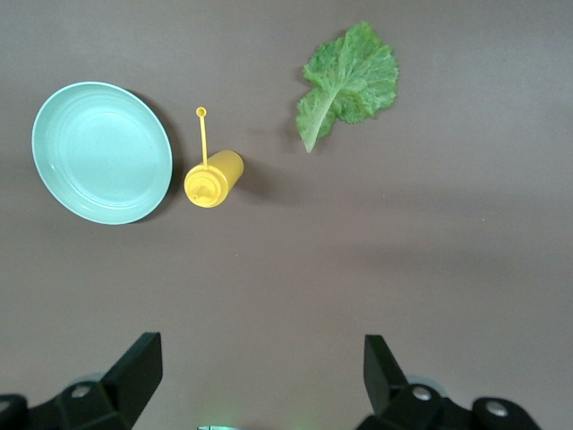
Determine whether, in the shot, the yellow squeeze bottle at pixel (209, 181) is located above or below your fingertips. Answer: above
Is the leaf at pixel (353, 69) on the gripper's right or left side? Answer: right
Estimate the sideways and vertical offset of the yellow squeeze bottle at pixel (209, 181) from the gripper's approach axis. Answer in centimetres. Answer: 6.9 to the left, 7.3 up
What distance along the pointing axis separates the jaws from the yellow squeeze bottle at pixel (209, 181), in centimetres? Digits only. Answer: 20.7
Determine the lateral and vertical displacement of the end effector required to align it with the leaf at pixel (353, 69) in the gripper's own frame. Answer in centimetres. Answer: 9.7 to the right, 21.6 up
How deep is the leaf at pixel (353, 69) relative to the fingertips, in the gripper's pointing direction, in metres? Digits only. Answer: 0.308
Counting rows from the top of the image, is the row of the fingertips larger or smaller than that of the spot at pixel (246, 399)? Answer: smaller
